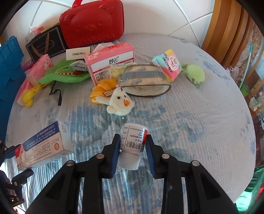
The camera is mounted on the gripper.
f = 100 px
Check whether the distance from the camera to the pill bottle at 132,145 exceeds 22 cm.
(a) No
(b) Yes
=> (a) No
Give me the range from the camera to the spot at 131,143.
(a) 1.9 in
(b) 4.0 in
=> (b) 4.0 in
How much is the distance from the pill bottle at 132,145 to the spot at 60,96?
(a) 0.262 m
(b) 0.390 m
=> (a) 0.262 m
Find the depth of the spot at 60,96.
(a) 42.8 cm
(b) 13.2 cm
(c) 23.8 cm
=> (c) 23.8 cm
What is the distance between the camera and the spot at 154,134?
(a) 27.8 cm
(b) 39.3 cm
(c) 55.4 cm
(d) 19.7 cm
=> (d) 19.7 cm
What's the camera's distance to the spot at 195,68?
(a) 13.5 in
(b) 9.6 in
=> (b) 9.6 in
